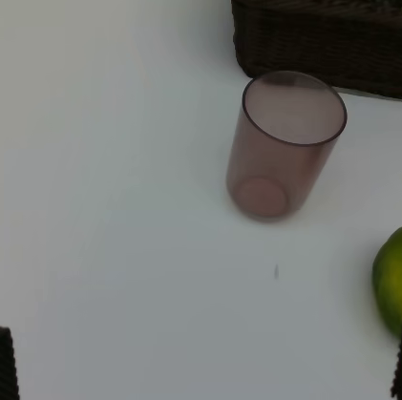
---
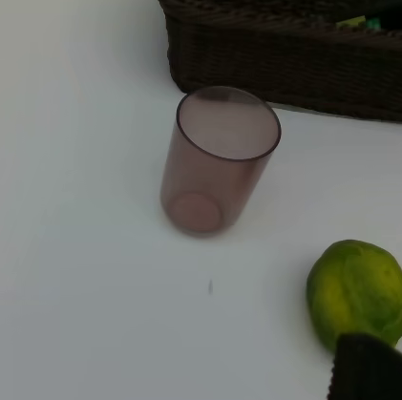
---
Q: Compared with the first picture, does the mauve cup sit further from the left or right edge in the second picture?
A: Right.
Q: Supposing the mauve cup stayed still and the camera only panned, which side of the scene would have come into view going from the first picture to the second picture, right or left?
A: Right.
